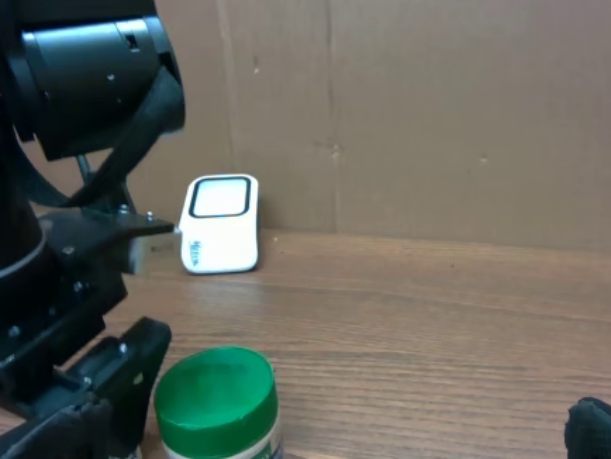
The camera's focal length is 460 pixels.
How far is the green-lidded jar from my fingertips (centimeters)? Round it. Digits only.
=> 17
